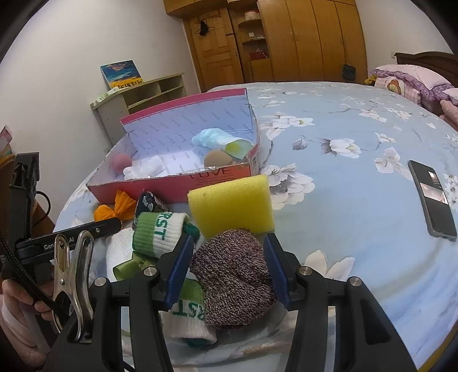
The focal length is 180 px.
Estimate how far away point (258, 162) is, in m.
0.221
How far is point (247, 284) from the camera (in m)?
0.104
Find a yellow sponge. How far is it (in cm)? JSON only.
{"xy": [232, 206], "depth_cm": 13.9}
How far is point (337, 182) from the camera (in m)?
0.184
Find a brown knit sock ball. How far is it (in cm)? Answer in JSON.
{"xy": [235, 280], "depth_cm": 10.6}
